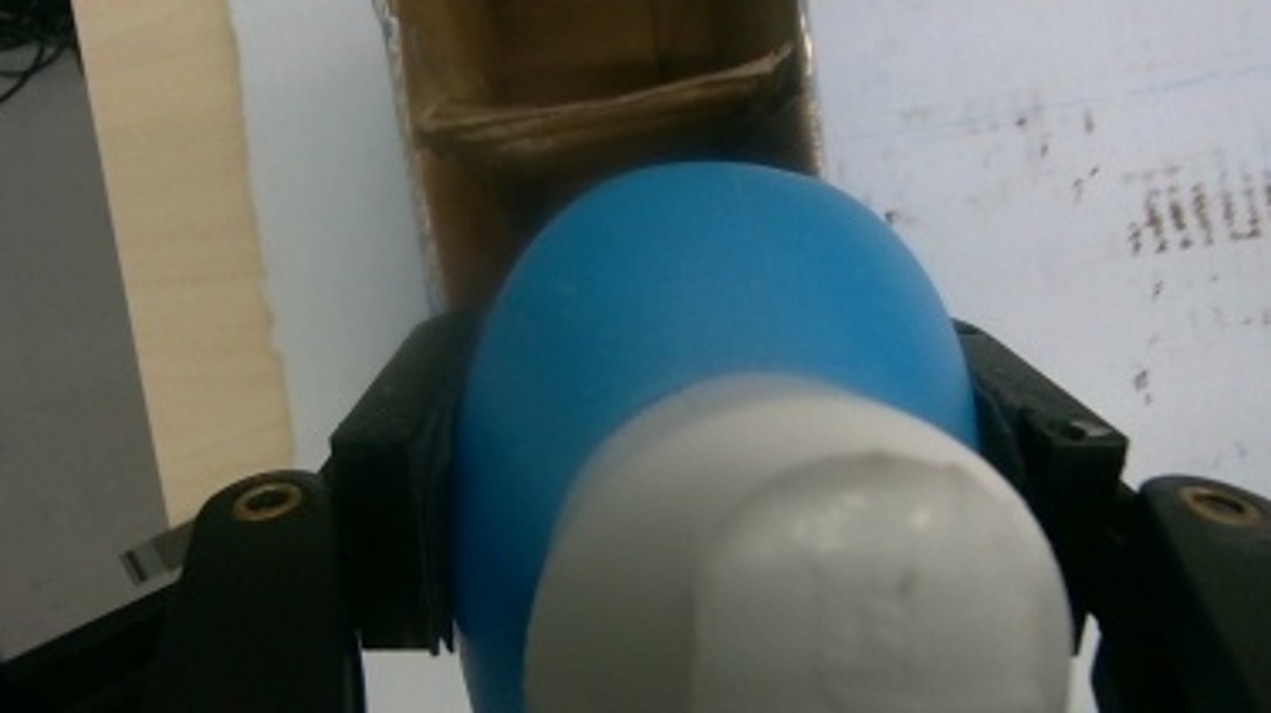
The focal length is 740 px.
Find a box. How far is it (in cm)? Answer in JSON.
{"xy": [596, 38], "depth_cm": 34.4}
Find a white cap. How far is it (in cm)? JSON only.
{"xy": [799, 569], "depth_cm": 5.2}
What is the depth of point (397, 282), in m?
0.363
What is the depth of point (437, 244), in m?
0.192
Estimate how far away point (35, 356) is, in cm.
105.6
